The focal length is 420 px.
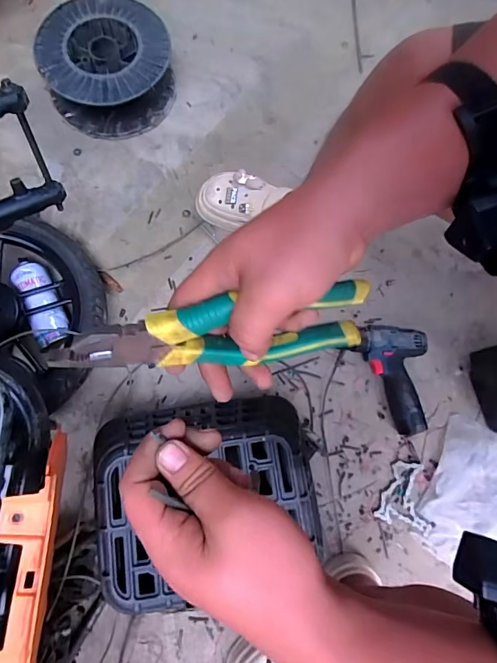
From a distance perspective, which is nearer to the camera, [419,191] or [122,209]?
[419,191]

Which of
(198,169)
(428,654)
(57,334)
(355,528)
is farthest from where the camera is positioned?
(198,169)

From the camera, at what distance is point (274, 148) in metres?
0.919

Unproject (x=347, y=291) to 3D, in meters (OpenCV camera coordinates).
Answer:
(0.061, -0.026, 0.265)

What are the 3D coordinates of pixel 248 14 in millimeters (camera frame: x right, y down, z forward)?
(-1, -851, 1060)

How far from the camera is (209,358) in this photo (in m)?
0.269

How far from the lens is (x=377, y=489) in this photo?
2.664 feet

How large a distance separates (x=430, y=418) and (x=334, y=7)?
1136 millimetres

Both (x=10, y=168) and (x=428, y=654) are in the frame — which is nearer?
(x=428, y=654)

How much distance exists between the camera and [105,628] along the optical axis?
0.740 m

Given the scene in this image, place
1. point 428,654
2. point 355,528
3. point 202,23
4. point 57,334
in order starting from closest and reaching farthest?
point 428,654 → point 57,334 → point 355,528 → point 202,23

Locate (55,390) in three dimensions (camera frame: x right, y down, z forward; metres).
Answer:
(-0.315, 0.095, 0.674)

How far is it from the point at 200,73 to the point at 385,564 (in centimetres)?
110.6

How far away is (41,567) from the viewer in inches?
17.11

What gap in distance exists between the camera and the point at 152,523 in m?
0.230

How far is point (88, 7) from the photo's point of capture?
81.3cm

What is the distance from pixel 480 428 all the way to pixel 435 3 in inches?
46.93

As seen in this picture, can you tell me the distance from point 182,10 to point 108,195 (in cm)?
56.0

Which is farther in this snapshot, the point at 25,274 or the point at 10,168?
the point at 10,168

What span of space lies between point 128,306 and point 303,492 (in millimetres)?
463

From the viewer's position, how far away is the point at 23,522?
425mm

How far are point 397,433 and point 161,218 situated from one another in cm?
63.5

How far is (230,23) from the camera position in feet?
3.391
